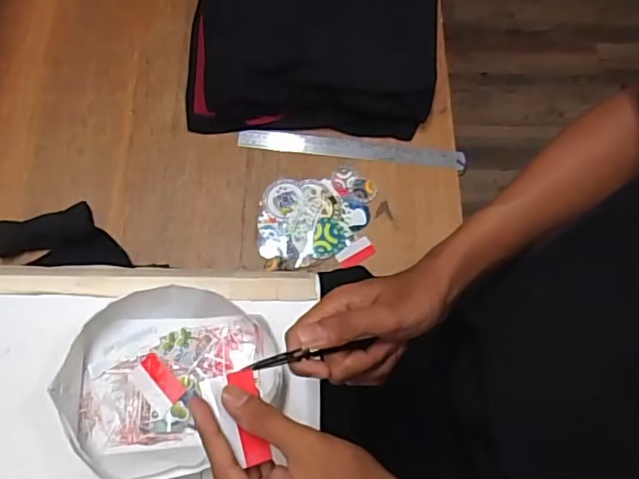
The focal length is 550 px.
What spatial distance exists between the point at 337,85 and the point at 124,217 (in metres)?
0.343

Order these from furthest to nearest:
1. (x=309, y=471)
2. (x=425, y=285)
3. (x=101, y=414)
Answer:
(x=101, y=414)
(x=425, y=285)
(x=309, y=471)

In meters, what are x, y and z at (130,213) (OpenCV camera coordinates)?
(-0.258, -0.036, 0.755)

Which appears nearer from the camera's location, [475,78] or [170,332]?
[170,332]

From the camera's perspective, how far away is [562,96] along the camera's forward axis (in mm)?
1711

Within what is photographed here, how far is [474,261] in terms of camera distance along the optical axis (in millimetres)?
431

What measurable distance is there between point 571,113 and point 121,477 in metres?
1.668

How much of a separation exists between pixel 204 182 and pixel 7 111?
0.317 metres

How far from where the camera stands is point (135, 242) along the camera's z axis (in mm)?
743

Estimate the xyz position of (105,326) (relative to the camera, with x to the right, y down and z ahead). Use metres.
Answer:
(-0.208, 0.084, 0.539)

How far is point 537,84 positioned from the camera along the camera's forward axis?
67.81 inches

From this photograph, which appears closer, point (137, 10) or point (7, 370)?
point (7, 370)

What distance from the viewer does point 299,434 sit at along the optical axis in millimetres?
345

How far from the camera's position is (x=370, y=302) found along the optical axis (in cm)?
40.3

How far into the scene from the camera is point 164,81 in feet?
2.675

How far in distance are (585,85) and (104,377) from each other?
1704 mm

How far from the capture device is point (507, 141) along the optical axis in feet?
5.475

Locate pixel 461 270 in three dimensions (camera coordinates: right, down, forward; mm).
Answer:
(110, 24, 427)

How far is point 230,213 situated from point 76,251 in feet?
0.675

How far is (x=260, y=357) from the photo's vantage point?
54.0 centimetres

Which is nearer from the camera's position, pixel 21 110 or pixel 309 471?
pixel 309 471

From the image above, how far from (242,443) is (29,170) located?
23.02 inches

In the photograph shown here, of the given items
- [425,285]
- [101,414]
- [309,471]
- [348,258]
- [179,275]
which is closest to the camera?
[309,471]
